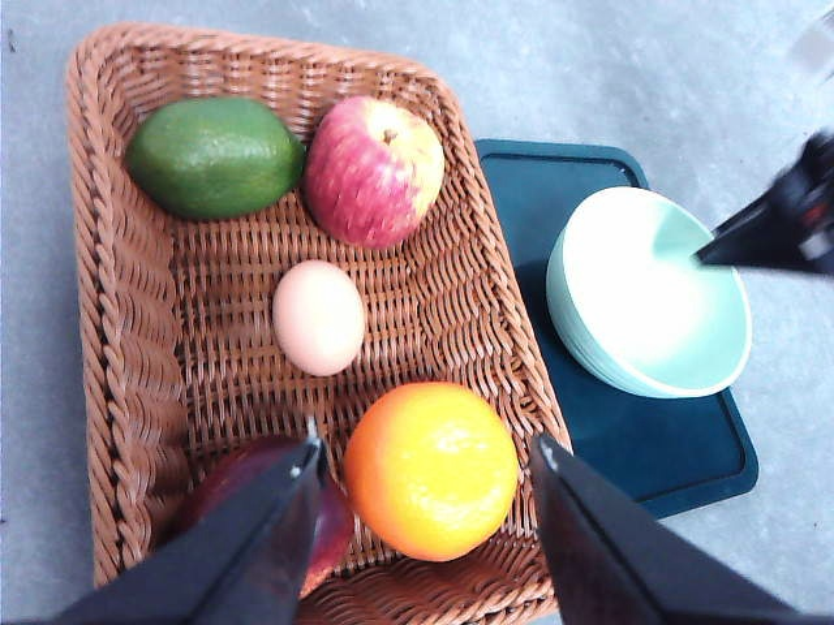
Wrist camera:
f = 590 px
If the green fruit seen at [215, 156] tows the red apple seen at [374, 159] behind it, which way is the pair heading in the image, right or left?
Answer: Left.
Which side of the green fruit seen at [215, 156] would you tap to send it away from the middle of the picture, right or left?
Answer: Right.
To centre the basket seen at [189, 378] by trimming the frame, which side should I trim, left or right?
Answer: Right.
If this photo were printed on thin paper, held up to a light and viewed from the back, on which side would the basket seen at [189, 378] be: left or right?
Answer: Right.
